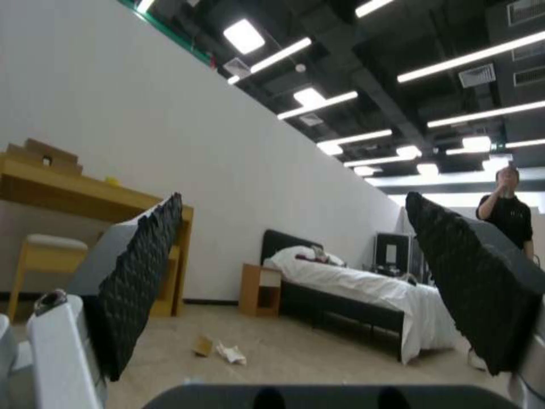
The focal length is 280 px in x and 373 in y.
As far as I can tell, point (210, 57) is 19 feet from the camera.
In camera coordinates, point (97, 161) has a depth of 8 feet.
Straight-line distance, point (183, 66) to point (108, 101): 3 feet.
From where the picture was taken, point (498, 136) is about 22 feet away.
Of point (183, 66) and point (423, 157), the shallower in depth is point (183, 66).
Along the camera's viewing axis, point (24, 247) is 6 feet out.
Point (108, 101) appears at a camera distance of 8 feet.
